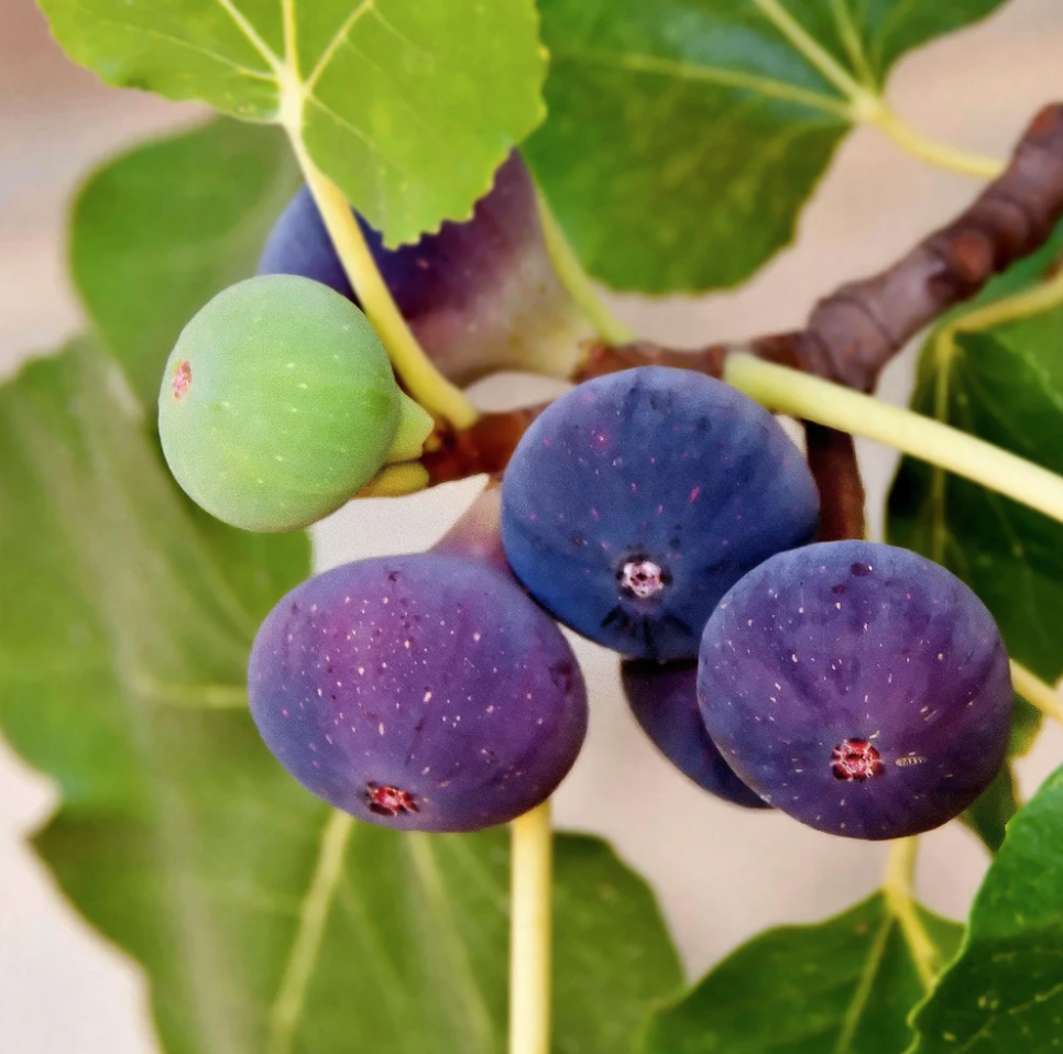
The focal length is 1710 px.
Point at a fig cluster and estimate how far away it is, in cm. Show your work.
Pixel: (569, 550)
Endpoints: (166, 365), (992, 775)
Apparent size = sqrt((992 - 166)^2 + (775 - 365)^2) = 922 px
True size ≈ 13.4 cm
Distance = focal length * true size / apparent size = 1710 * 13.4 / 922 = 24.9 cm
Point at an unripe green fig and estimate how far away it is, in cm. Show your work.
Pixel: (282, 405)
Endpoints: (161, 434), (394, 379)
Apparent size = sqrt((394 - 161)^2 + (434 - 379)^2) = 239 px
True size ≈ 3.5 cm
Distance = focal length * true size / apparent size = 1710 * 3.5 / 239 = 25.0 cm
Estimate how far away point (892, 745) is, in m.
0.235
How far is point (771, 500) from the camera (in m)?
0.251
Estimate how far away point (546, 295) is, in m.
0.337
